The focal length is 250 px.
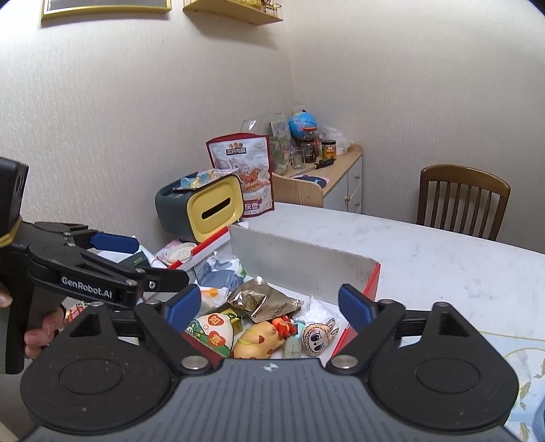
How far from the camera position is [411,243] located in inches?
20.29

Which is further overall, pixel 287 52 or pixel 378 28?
pixel 287 52

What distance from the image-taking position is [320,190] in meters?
0.713

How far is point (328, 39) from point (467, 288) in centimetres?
117.4

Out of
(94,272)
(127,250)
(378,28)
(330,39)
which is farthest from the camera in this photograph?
(330,39)

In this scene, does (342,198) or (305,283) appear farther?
(342,198)

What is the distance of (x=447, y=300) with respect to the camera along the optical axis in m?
0.357

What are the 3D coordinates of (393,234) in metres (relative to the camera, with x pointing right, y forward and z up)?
(0.292, 0.555, -0.017)

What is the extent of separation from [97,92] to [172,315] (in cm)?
61.3

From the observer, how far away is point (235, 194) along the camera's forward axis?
0.651m

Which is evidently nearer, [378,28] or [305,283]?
[305,283]

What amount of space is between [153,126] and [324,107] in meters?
0.866

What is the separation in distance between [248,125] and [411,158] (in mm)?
784

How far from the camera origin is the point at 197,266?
41.2 cm

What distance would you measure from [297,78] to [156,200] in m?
0.976

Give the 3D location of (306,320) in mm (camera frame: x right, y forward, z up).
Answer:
(54, 358, -138)

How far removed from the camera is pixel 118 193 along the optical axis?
54.8cm

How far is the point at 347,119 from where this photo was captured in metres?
1.118

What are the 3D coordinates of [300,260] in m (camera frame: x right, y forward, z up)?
(0.049, 0.402, -0.053)

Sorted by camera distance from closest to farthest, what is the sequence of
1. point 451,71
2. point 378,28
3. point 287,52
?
point 451,71 → point 378,28 → point 287,52

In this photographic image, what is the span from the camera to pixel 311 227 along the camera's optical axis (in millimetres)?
635

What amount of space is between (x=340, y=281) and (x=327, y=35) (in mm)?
1163

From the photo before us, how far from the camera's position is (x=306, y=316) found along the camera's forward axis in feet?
1.187
